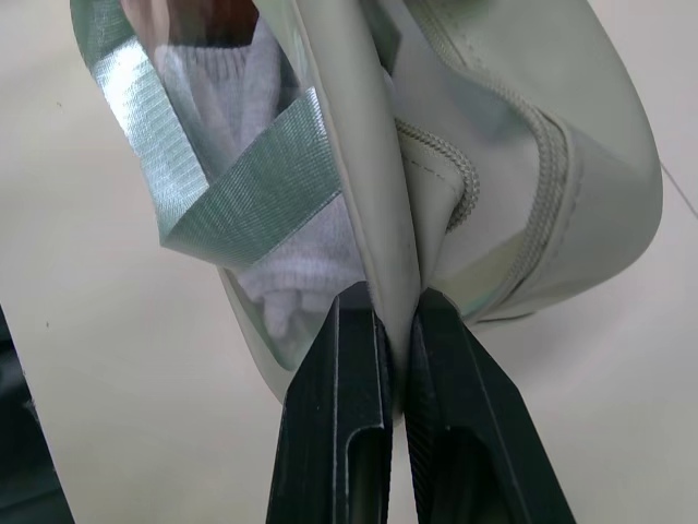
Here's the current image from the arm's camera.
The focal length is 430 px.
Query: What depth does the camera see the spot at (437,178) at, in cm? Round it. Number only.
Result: 9
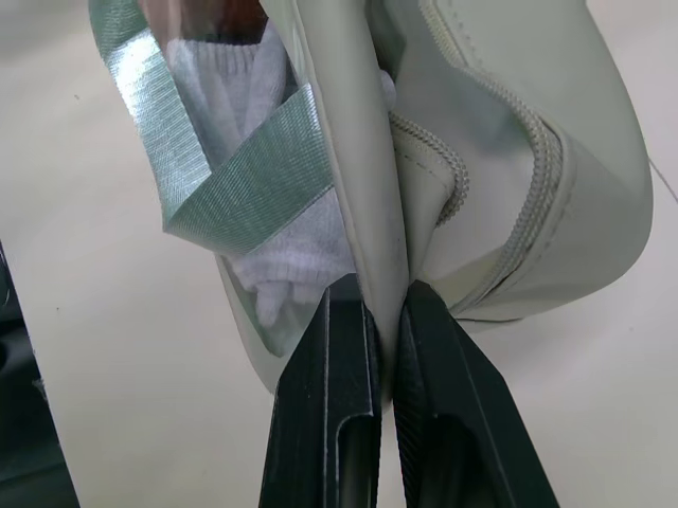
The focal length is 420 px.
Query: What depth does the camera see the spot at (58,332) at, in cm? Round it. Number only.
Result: 20
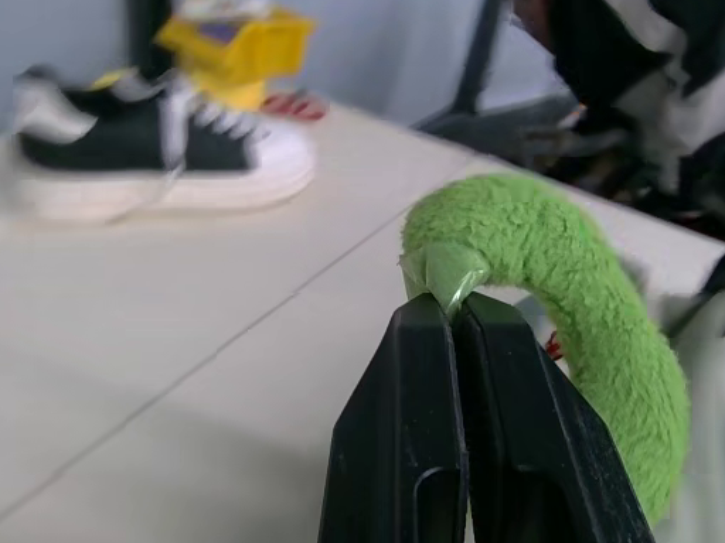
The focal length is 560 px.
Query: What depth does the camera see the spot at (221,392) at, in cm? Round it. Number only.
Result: 34
